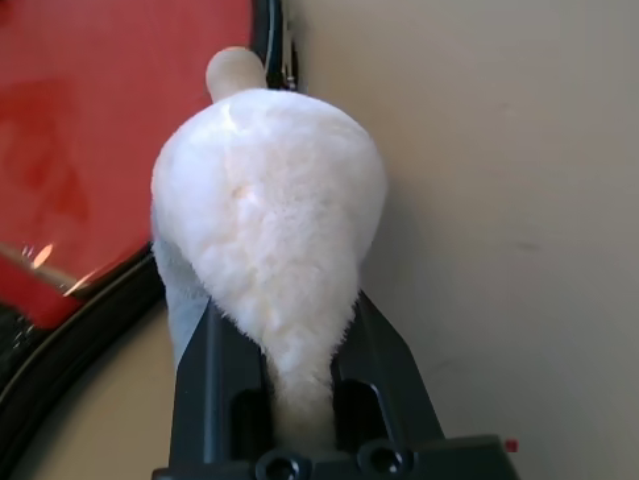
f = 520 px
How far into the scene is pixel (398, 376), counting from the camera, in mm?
Approximately 94 millimetres.
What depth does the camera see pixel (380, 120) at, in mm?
Approximately 214 millimetres.
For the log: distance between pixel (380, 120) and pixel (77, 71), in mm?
Approximately 125 millimetres.
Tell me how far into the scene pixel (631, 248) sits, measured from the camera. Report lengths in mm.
Approximately 213 millimetres.
